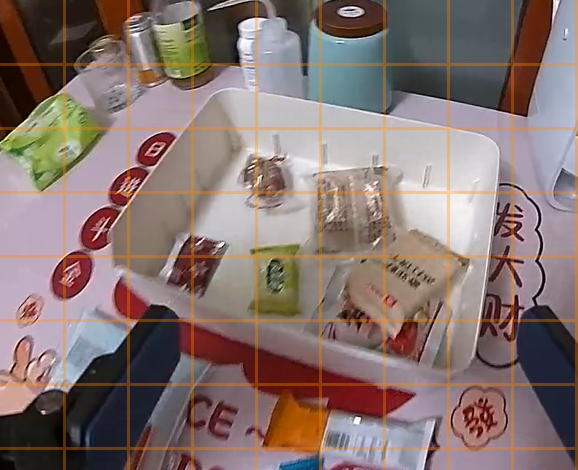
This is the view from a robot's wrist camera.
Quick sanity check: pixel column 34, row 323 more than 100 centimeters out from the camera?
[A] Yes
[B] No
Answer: B
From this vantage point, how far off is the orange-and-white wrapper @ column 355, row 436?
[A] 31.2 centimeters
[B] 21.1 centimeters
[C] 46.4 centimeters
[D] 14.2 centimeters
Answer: A
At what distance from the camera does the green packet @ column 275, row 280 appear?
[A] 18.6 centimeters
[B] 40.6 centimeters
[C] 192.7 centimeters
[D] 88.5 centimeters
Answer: B
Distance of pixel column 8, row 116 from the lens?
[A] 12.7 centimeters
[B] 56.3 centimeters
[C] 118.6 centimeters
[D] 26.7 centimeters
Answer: C
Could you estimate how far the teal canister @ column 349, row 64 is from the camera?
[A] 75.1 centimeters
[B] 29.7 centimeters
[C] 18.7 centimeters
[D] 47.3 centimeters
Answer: D
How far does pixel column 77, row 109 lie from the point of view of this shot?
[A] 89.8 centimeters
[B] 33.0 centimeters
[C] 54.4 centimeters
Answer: C
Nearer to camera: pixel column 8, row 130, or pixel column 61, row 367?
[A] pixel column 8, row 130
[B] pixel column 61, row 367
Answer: B
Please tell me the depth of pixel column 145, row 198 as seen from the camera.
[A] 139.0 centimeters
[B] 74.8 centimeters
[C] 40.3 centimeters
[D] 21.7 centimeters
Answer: C
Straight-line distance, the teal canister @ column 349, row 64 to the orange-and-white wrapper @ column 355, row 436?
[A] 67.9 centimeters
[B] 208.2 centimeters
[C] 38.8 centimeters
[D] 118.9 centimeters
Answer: C
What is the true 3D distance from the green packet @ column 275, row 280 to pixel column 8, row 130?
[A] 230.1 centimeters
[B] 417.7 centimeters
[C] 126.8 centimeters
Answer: C
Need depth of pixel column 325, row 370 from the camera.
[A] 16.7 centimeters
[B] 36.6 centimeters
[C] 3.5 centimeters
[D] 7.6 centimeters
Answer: B
